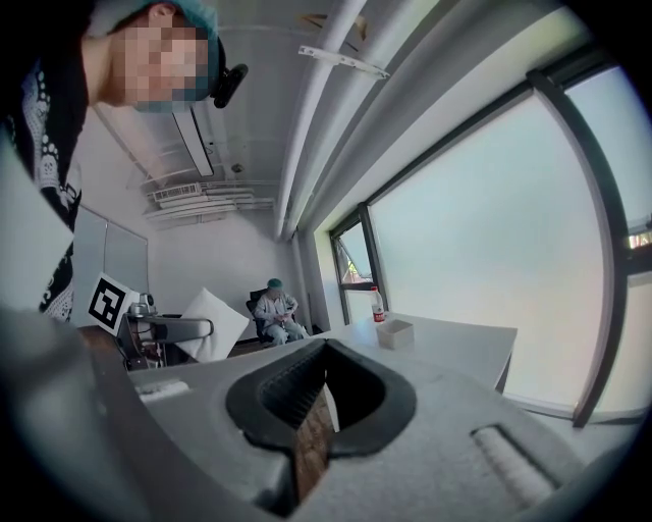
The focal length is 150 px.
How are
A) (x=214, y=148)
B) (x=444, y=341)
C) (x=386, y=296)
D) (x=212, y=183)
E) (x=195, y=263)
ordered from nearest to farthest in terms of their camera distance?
(x=444, y=341) < (x=386, y=296) < (x=214, y=148) < (x=212, y=183) < (x=195, y=263)

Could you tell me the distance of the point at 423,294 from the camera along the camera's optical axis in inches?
43.39

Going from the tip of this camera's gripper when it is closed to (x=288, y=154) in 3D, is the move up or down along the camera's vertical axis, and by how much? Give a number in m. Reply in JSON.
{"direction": "up", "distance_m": 0.828}

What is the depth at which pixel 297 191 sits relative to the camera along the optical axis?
4.868 ft

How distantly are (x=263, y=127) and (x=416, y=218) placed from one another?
2238mm

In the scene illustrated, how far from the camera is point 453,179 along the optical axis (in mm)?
747

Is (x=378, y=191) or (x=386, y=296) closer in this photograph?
(x=378, y=191)

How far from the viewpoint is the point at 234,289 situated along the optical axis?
265.9 centimetres

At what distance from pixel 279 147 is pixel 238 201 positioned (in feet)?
3.916

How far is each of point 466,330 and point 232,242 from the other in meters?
3.416

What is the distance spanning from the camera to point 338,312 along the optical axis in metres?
2.234

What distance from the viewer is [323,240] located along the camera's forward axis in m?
2.301

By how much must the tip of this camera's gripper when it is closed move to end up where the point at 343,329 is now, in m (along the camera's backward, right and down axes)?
(-0.747, 0.096, 0.340)

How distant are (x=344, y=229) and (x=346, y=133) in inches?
46.15

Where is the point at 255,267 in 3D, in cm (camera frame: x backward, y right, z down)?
(-282.6, -142.5, 10.2)

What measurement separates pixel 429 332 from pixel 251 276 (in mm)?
2938

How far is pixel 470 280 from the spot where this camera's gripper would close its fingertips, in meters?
1.098

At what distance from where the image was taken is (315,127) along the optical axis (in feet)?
2.779

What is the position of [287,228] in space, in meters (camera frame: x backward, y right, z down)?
(-2.462, -0.671, -0.553)

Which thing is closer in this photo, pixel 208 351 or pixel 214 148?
pixel 208 351

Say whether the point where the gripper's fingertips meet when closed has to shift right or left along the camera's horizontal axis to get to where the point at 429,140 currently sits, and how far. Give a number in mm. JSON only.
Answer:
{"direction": "right", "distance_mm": 624}

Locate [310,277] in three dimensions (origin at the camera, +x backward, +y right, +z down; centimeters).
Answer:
(-287.7, -34.4, 29.2)

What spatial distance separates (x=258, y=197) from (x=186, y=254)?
185.2 centimetres

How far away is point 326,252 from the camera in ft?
7.522

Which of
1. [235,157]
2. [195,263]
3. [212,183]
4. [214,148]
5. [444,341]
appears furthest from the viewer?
[195,263]

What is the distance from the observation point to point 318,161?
1.054 meters

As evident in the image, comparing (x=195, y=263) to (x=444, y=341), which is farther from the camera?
(x=195, y=263)
